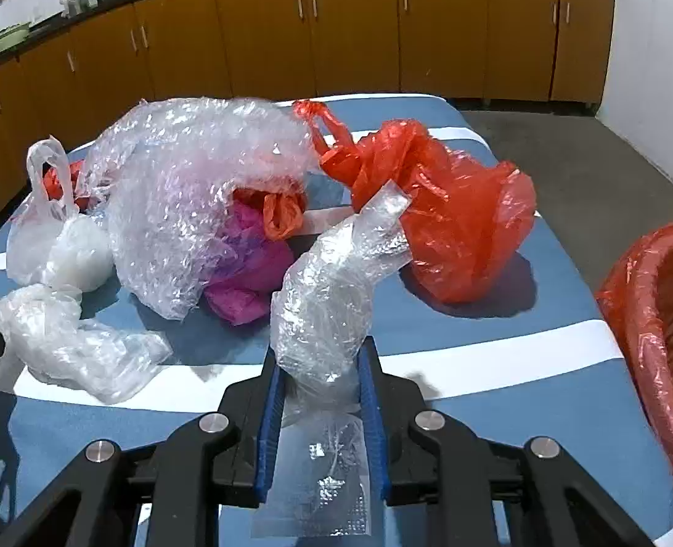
[request] please estimate depth for point (371, 24)
[m] Format: JSON
[reply] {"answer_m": 1.35}
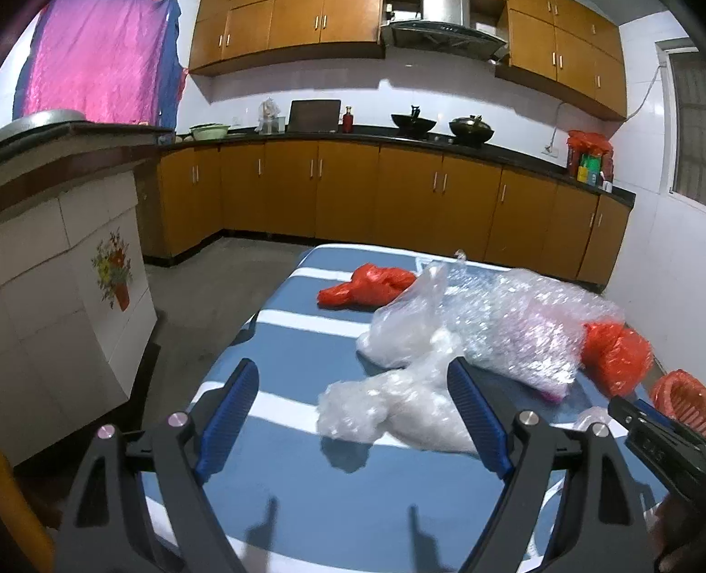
[request] please estimate depth for point (189, 204)
[m] Format: JSON
[reply] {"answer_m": 1.53}
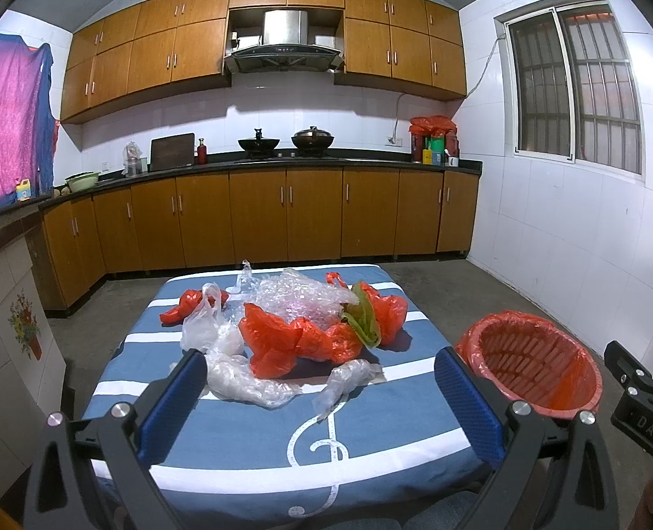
[request] please estimate depth for point (212, 319)
[m] Format: JSON
[reply] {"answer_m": 0.36}
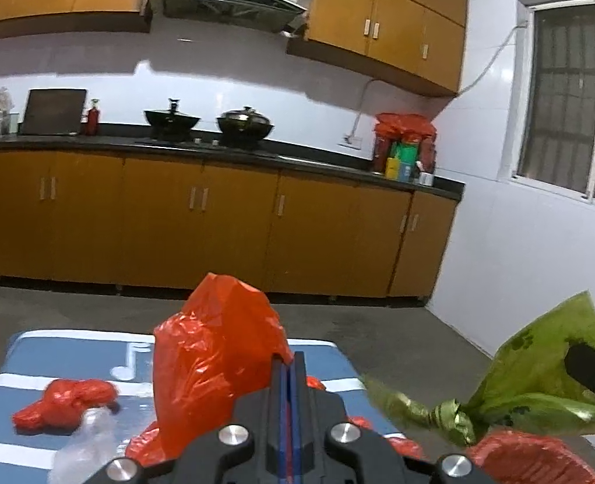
[request] please estimate depth for the small red knotted bag located at (71, 400)
[m] Format: JSON
[reply] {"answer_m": 0.31}
